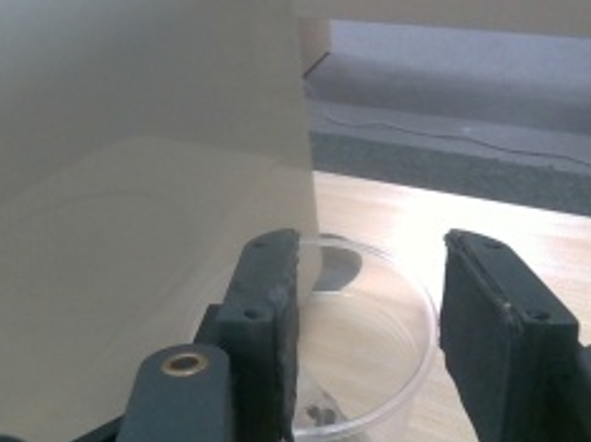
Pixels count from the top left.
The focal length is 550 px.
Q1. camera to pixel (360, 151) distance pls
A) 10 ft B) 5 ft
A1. B

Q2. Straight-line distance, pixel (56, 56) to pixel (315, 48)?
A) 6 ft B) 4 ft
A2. A

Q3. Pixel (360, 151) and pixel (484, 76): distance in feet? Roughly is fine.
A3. 2 ft.

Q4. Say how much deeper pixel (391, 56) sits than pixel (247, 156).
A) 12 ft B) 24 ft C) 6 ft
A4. C

